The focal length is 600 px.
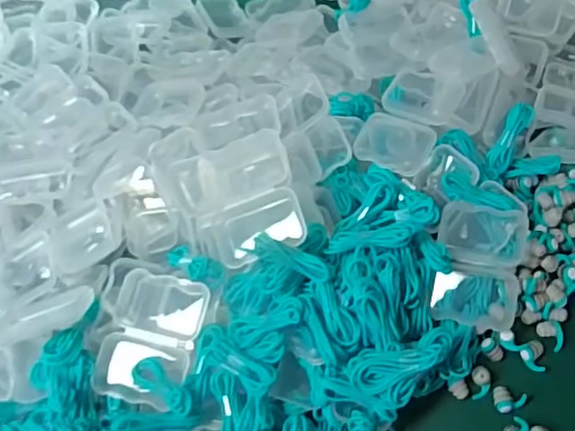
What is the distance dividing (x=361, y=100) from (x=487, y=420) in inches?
8.91

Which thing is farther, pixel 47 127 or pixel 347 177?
pixel 47 127

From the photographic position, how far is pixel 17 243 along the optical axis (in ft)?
1.474

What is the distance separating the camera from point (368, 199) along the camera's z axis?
395mm

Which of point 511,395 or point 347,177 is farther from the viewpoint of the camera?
point 347,177

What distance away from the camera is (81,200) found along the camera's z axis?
44.7 cm

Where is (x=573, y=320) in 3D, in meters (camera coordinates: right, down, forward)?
(0.182, 0.068, 0.359)

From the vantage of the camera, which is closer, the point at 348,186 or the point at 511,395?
the point at 511,395

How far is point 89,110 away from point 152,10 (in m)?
0.136

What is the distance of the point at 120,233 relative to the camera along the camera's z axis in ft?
1.448

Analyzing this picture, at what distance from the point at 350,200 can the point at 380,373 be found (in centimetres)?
12.5

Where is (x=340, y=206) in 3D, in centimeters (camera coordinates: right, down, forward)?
(3.8, -0.6, 41.1)

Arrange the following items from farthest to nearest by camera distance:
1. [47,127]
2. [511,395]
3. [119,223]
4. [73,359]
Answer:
[47,127], [119,223], [73,359], [511,395]

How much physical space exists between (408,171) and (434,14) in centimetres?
14.3

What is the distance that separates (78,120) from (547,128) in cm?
34.3

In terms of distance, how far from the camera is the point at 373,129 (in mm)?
408

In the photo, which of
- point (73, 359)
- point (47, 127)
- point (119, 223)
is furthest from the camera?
point (47, 127)

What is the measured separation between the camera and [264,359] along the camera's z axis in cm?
36.1

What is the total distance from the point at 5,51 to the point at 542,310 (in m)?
0.487

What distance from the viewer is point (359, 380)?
1.097 feet

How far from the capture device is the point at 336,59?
46.4 centimetres

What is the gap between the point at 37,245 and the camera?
0.445 meters

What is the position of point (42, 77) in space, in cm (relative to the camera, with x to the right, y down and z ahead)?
(-18.3, -10.7, 51.2)
